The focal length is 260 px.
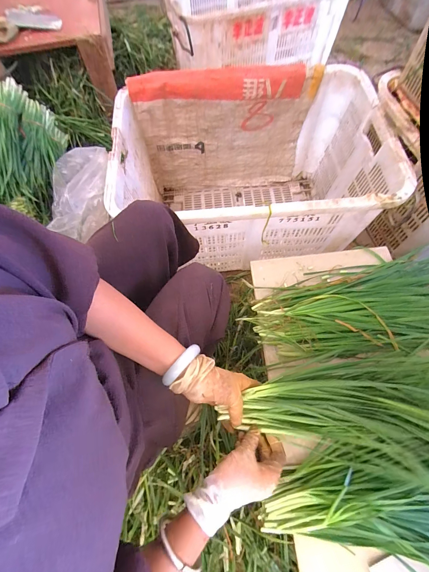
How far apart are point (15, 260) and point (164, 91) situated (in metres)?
0.723

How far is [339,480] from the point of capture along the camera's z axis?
41.1cm

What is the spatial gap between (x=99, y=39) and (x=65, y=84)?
210 millimetres

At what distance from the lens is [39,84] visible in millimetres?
1055

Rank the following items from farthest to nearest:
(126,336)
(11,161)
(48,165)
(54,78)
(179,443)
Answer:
(54,78) > (48,165) > (11,161) > (179,443) > (126,336)

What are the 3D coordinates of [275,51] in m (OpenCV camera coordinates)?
(0.256, -0.975, 1.097)

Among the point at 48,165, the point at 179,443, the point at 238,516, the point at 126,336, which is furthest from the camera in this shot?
the point at 48,165

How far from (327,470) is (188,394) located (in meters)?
0.277

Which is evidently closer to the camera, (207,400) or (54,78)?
(207,400)

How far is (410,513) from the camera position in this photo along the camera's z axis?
1.285 feet

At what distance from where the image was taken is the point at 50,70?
3.301ft

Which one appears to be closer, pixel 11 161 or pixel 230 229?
pixel 230 229

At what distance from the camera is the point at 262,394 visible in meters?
0.387

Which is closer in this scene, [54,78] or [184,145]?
[184,145]

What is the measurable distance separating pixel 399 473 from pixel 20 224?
600 mm

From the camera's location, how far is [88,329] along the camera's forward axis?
1.052ft

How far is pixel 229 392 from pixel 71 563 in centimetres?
21.6

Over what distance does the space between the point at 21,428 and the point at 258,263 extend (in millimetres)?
534

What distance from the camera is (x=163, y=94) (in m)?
0.744

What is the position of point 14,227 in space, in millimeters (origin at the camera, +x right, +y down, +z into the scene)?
(-191, -55, 252)

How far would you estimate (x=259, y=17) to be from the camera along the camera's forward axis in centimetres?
95.5

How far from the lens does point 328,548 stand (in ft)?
1.359

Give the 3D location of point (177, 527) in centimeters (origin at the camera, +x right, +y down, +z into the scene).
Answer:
(-4.2, 27.6, 30.1)
